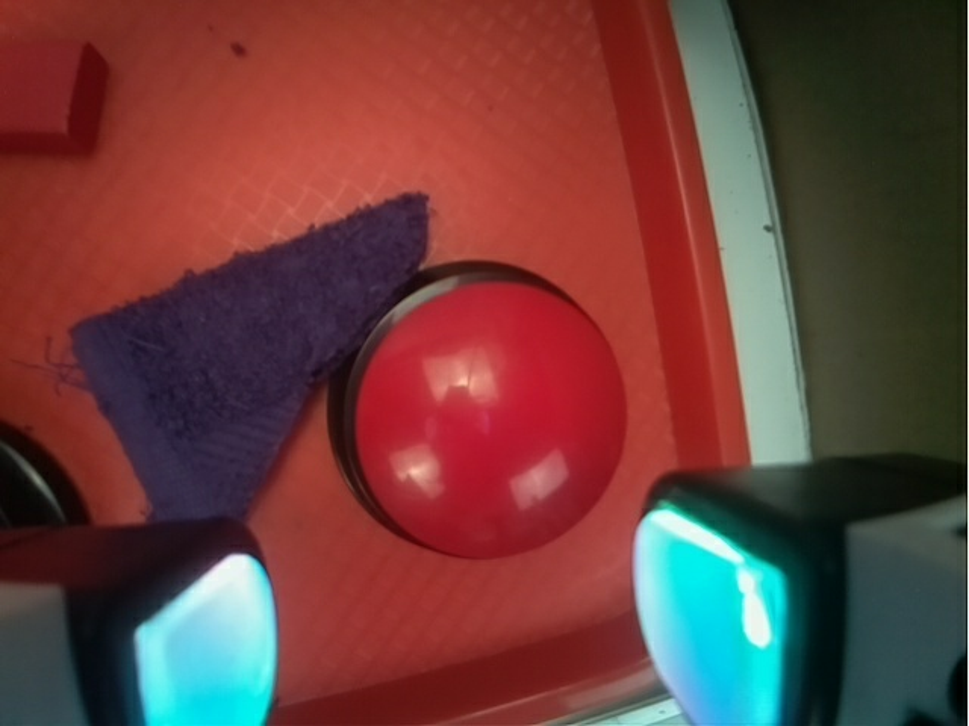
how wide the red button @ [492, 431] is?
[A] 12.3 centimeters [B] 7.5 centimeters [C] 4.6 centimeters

B

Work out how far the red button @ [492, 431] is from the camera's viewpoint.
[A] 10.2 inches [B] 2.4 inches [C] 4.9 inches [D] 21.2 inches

C

